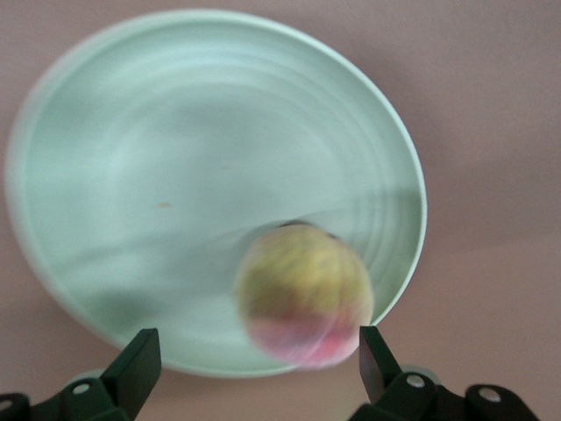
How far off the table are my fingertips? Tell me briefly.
The drop is 70 mm.
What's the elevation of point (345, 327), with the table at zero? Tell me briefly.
Its height is 64 mm.
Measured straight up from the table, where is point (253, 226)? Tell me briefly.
It's 0 mm up.
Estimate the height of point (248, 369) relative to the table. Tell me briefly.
Its height is 19 mm.
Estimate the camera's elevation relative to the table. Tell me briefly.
It's 190 mm up.
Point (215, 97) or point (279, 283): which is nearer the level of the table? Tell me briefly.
It's point (215, 97).
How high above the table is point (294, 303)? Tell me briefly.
It's 61 mm up.
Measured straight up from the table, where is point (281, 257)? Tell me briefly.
Its height is 41 mm.
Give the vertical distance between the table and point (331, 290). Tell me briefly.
It's 55 mm up.
